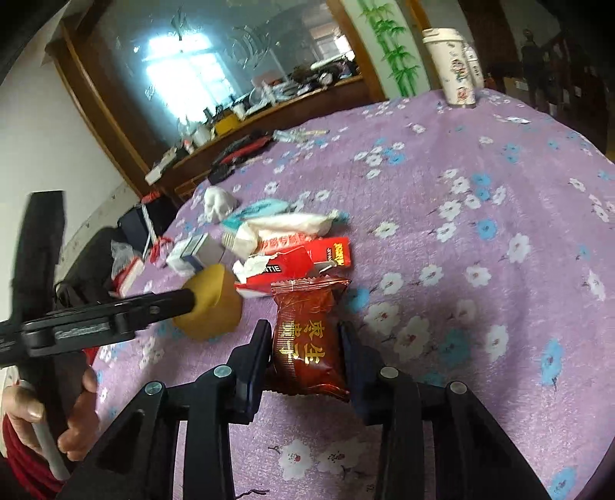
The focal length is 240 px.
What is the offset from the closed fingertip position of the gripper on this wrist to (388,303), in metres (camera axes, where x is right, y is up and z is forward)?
(0.057, 0.011, 0.021)

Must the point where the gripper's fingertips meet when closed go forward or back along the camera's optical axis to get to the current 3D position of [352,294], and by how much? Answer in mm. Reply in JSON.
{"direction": "forward", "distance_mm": 39}

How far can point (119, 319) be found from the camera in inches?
3.72

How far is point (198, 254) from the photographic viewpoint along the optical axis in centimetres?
25.7

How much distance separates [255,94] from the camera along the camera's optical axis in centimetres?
70.3

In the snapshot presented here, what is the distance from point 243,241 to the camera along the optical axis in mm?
222

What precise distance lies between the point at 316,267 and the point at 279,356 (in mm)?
95

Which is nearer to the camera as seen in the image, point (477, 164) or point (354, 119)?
point (477, 164)

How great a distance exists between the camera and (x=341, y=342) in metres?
0.104

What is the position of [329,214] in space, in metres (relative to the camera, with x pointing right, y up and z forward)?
(0.029, 0.056, 0.251)

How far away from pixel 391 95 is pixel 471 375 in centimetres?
93.8

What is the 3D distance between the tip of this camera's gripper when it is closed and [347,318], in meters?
0.040

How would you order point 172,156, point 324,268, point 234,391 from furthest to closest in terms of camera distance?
point 172,156
point 324,268
point 234,391

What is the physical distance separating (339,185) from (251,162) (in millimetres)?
353

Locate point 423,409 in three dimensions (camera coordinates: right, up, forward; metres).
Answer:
(0.041, -0.049, 0.061)

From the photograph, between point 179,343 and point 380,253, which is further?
point 179,343

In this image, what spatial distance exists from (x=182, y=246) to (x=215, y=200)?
89 mm

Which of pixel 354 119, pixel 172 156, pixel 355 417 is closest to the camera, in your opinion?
pixel 355 417

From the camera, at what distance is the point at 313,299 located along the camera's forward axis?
0.123 meters

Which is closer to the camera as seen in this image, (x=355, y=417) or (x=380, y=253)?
(x=355, y=417)

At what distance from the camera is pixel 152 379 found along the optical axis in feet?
0.638

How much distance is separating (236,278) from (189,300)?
0.208 feet

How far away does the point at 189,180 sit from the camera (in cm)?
104.2

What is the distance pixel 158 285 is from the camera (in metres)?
0.323

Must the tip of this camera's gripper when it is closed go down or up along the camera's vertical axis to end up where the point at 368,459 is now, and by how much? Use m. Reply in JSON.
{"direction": "down", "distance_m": 0.066}

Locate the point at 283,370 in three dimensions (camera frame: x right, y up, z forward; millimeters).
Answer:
(-9, -46, 95)

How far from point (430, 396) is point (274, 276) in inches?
5.51
